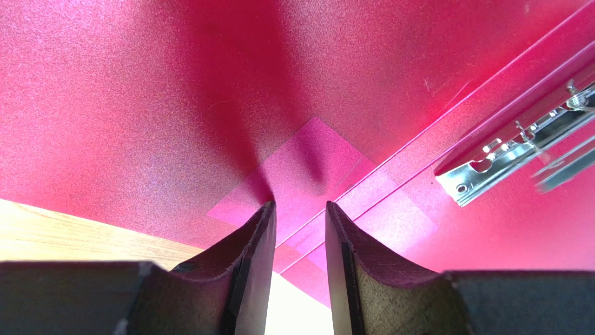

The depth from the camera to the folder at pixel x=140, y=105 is 3.9 in.
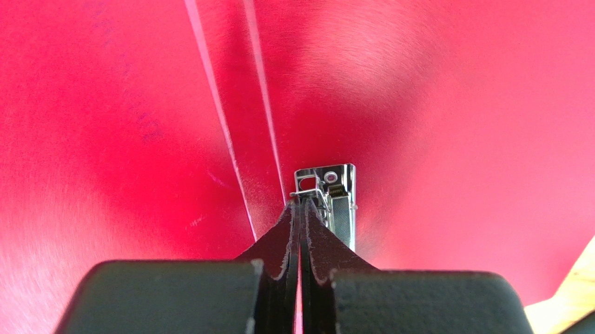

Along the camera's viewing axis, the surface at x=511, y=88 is 5.6 in out.
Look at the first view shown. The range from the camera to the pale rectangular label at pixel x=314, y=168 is 5.6 in.
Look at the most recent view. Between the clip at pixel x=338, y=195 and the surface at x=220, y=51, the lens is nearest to the surface at x=220, y=51.
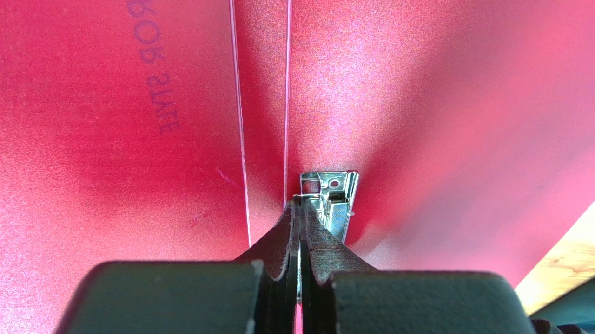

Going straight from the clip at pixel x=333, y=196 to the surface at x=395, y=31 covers 3.1 in.
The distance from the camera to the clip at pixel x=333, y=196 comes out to 6.0 in.
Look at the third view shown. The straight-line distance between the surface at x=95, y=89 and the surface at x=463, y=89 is 5.7 in.
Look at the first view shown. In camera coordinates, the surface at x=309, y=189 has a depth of 5.9 in.
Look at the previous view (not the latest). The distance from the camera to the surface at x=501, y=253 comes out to 8.7 in.
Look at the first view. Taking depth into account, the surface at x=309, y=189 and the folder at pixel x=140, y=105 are 3.3 in apart.
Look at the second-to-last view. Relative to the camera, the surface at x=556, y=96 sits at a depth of 6.0 in.
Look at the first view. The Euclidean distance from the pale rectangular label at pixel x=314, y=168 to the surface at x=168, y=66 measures 2.9 in.
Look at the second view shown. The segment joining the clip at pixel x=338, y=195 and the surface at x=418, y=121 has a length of 2.0 in.
